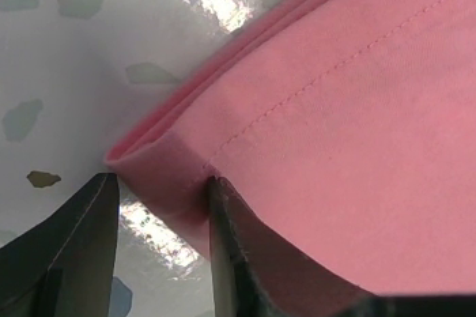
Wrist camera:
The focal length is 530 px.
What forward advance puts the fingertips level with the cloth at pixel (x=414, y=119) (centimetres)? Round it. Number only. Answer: 2
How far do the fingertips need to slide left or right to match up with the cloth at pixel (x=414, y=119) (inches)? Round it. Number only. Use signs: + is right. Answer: +3
